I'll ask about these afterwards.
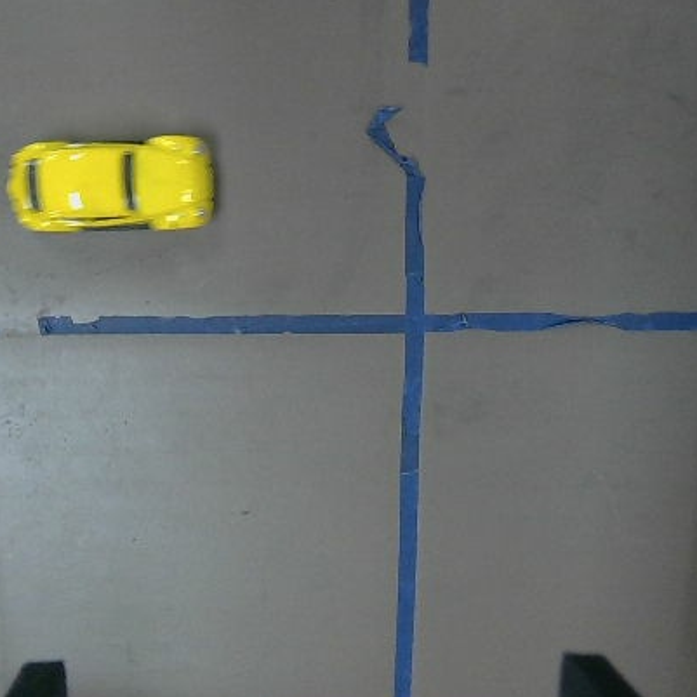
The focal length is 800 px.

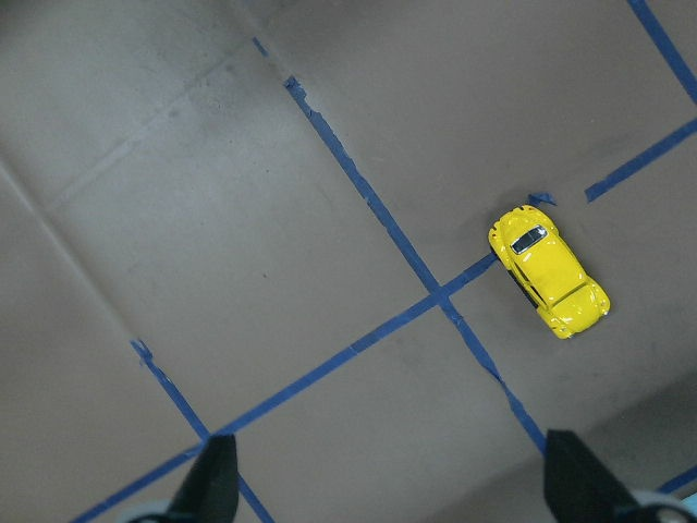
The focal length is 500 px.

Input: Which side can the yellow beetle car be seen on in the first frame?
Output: left
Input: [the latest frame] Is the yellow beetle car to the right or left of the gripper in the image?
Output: right
